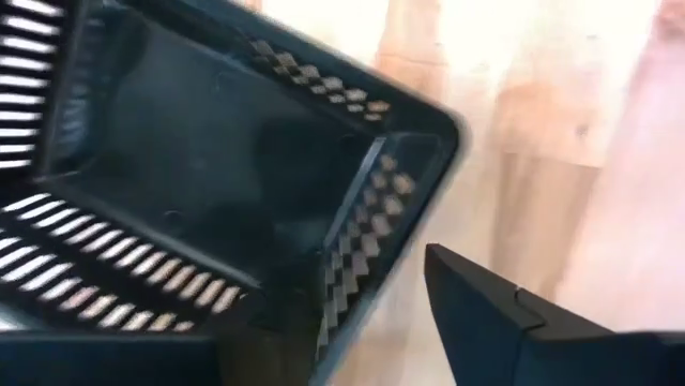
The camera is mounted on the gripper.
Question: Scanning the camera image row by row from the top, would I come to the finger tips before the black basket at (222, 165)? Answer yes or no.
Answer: No.

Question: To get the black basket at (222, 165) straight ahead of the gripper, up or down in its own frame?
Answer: Move the gripper up.

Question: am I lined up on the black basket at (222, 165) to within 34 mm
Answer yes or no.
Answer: no

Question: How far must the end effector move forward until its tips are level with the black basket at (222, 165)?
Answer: That'd be 1.3 in.

